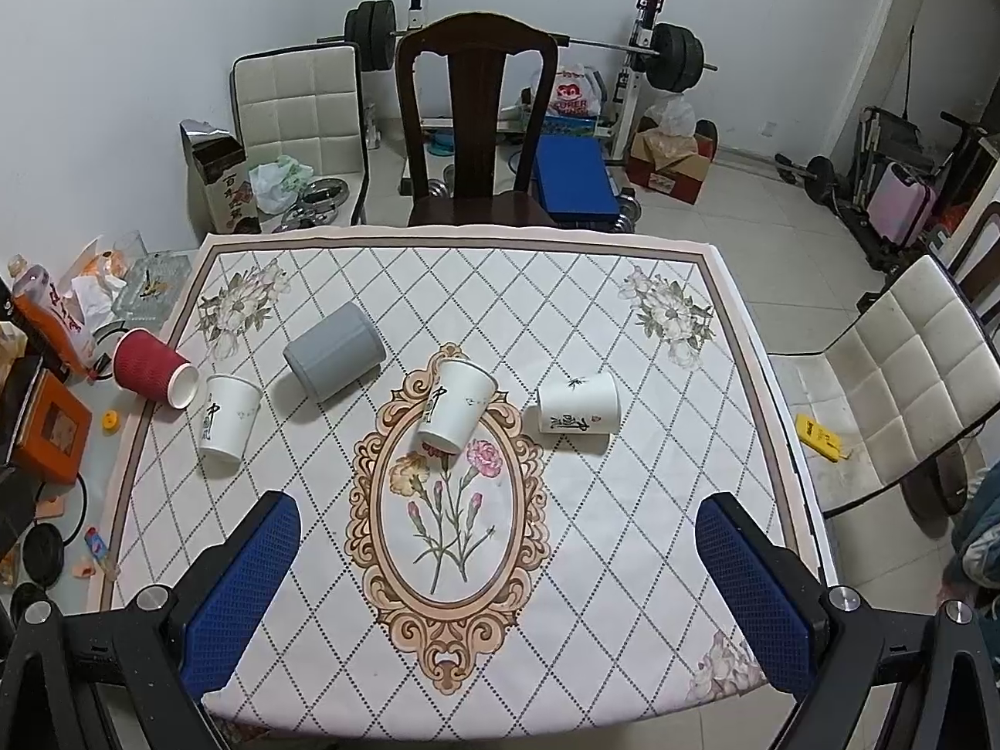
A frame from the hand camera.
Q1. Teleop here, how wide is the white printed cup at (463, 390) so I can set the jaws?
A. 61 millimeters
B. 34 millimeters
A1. A

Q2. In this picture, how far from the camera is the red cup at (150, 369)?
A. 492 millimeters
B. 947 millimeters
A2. A

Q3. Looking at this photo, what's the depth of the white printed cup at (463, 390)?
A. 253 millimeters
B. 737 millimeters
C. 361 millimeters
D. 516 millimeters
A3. D

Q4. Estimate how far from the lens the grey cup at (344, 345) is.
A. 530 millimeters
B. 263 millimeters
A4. A

